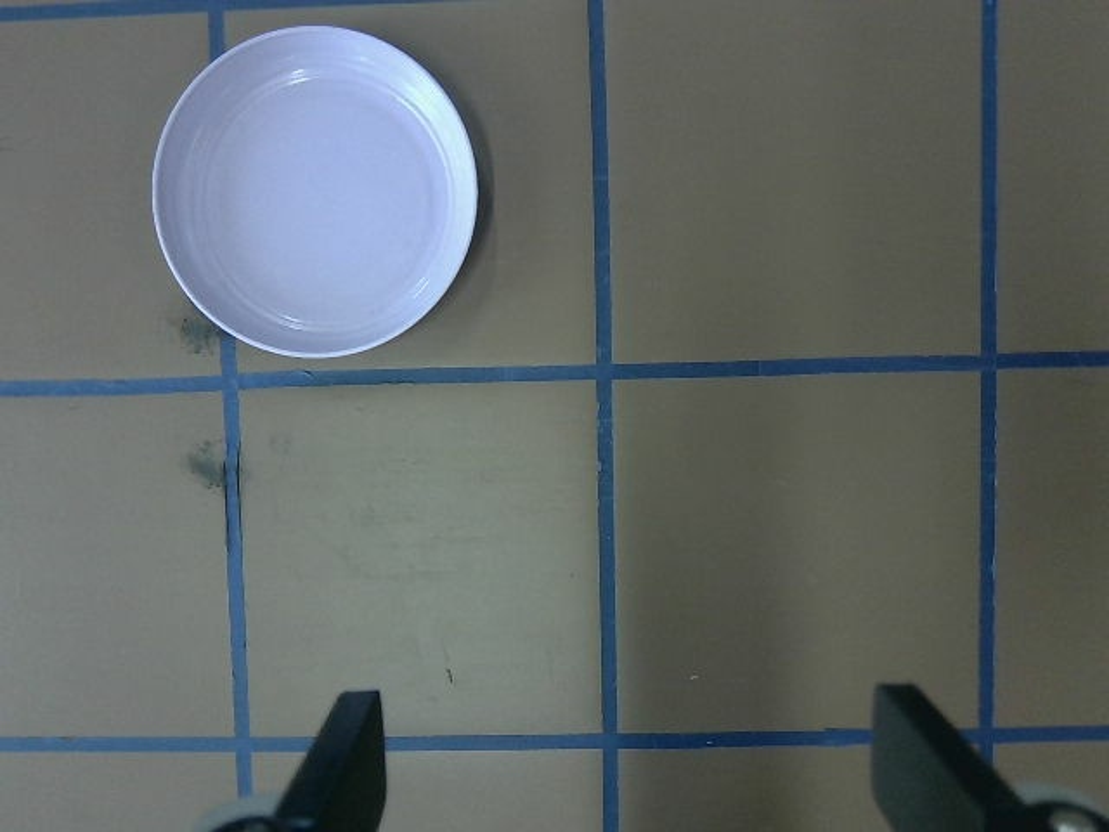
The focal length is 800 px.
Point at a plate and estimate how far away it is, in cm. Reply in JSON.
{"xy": [317, 177], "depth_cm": 50.3}
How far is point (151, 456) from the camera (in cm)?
51.7
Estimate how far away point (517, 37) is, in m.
0.500
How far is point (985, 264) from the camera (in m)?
0.497
